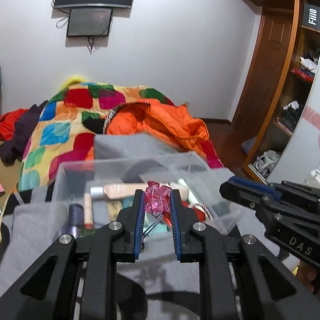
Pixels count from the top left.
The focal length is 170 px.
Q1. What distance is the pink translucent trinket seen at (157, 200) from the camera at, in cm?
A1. 12.5cm

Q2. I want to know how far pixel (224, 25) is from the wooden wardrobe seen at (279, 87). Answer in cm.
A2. 115.3cm

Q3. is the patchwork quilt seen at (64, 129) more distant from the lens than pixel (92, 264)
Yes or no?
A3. yes

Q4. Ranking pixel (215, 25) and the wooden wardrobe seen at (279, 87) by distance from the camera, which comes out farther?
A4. pixel (215, 25)

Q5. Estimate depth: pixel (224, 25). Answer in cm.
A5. 139.6cm

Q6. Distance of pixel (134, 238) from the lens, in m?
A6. 0.076m

